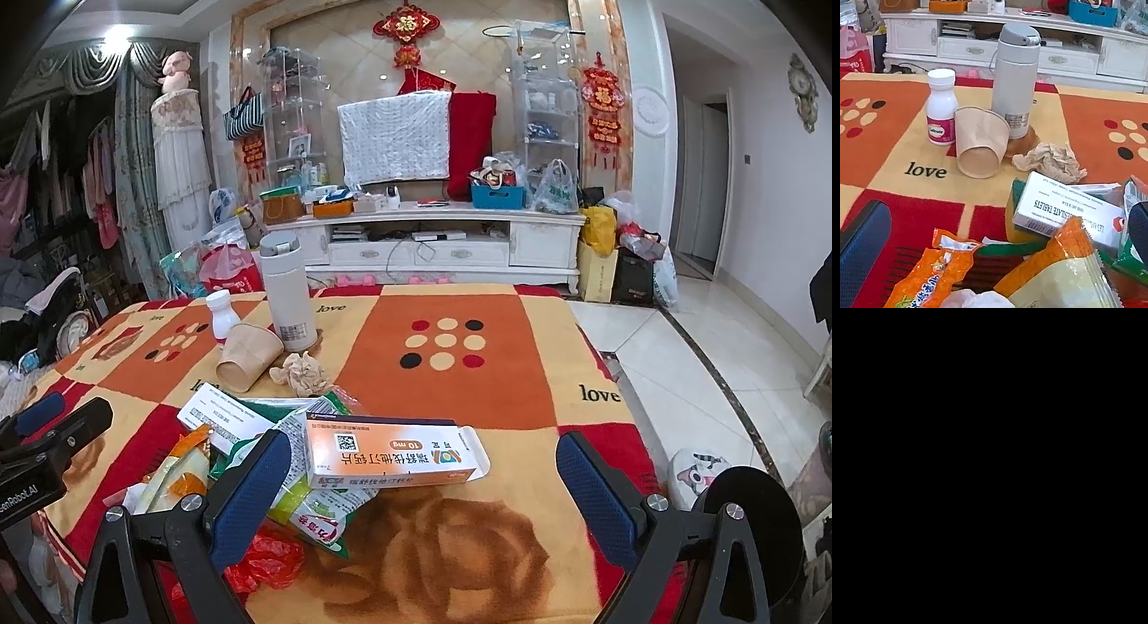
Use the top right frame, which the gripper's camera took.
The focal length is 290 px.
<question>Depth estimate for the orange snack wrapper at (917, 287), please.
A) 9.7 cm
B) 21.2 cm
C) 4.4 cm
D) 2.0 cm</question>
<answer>B</answer>
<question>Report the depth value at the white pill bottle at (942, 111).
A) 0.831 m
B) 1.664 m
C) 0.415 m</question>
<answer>C</answer>
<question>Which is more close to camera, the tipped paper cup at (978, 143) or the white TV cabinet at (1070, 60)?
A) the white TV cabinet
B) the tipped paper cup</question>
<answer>B</answer>
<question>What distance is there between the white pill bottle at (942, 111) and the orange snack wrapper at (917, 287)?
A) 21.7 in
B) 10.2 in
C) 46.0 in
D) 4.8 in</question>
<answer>B</answer>
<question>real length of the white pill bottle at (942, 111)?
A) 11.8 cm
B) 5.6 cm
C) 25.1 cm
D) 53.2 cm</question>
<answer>A</answer>
